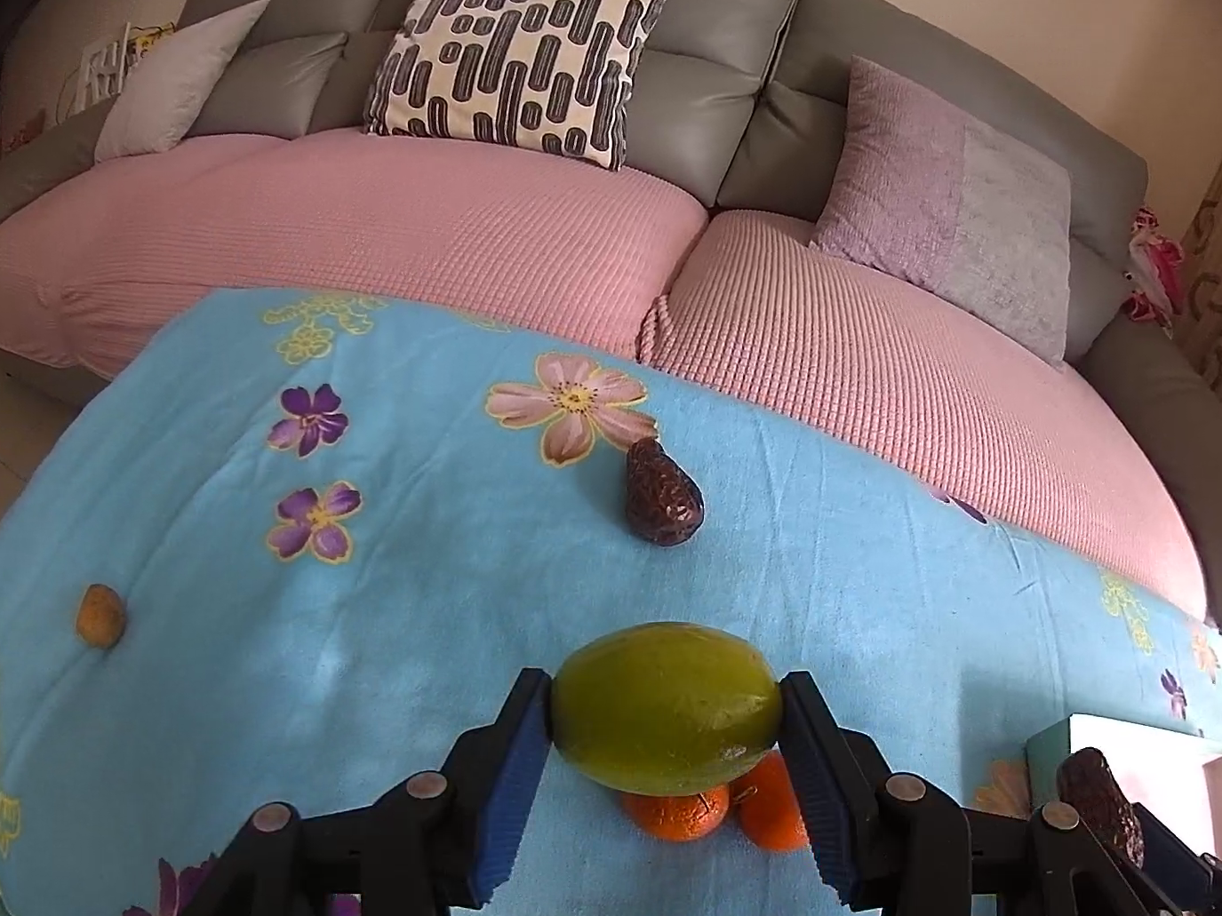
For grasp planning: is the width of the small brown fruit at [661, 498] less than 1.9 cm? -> No.
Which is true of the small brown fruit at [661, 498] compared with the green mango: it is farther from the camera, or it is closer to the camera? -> Farther.
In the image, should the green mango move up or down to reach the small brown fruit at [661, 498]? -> Up.
